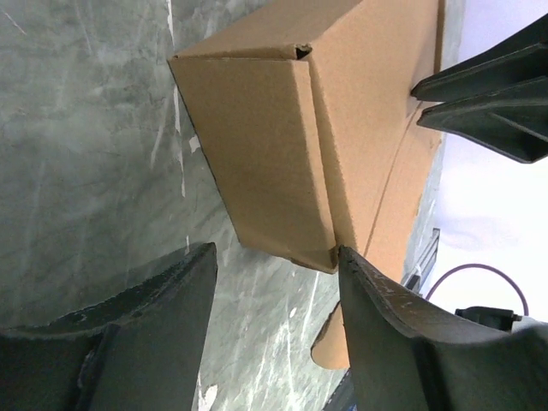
Which is nearer to the camera, would you say: the spot at pixel 253,96 or the spot at pixel 305,233?
The spot at pixel 253,96.

Which is nearer to the camera, would you say: the spot at pixel 87,299 or the spot at pixel 8,181?
The spot at pixel 8,181.

Which is nearer to the camera, would you say: the spot at pixel 165,216 or the spot at pixel 15,40?
The spot at pixel 15,40.

Find the depth of the spot at pixel 56,120.
0.102 m.

Can you measure the spot at pixel 165,216 to the spot at pixel 8,181?
0.052 m.

Q: distance between the spot at pixel 253,96 and the spot at pixel 56,120?
0.056 m.

